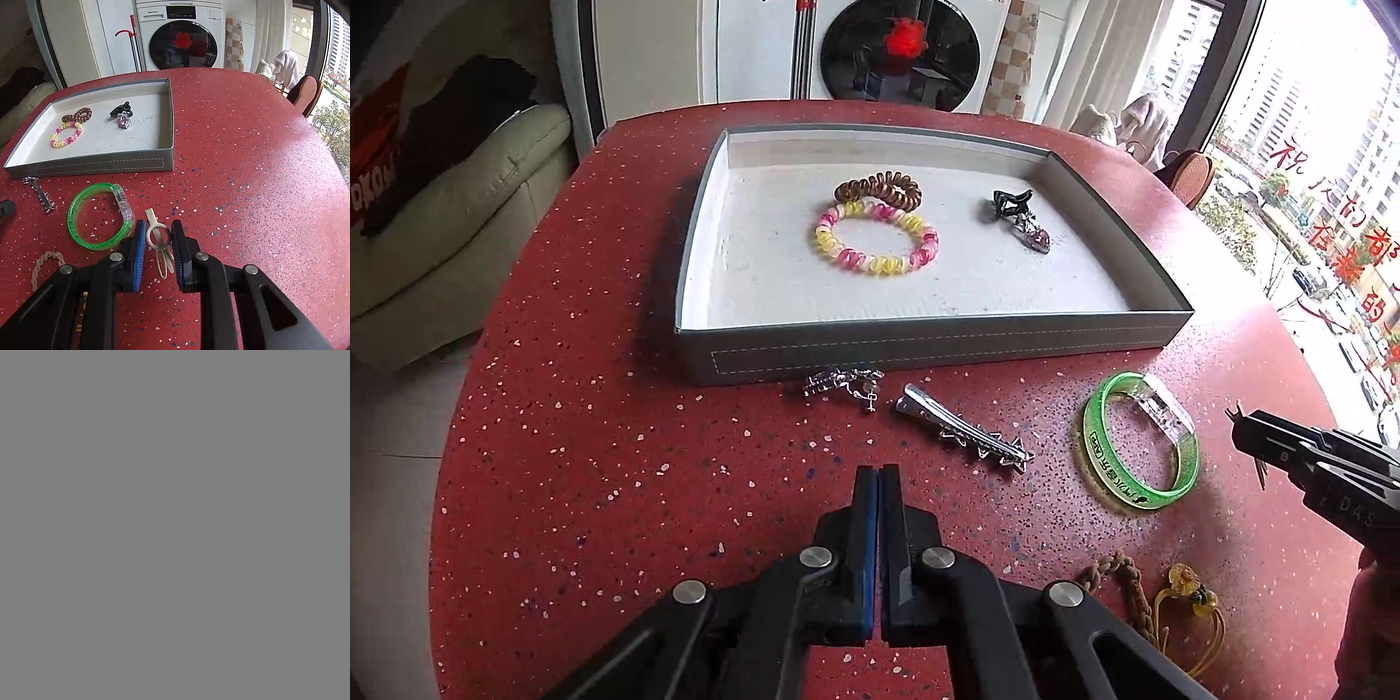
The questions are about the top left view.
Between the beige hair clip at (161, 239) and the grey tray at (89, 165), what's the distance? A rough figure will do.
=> 13 cm
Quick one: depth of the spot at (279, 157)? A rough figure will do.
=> 21 cm
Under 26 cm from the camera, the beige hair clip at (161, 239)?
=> yes
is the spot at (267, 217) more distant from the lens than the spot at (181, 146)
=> no
